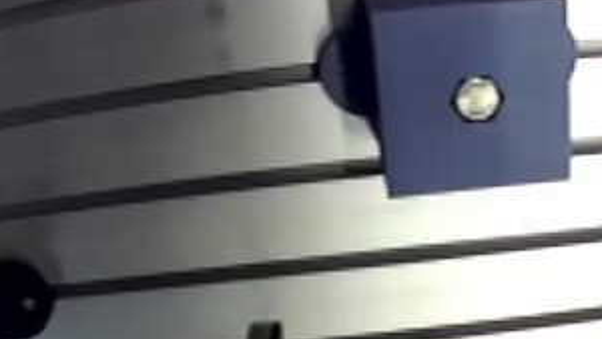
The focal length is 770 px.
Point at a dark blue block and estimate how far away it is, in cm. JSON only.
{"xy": [480, 27], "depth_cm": 27.0}
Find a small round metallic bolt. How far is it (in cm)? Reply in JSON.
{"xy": [480, 97], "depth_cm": 28.2}
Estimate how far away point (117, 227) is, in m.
0.384
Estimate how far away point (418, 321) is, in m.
0.413
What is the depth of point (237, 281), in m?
0.401
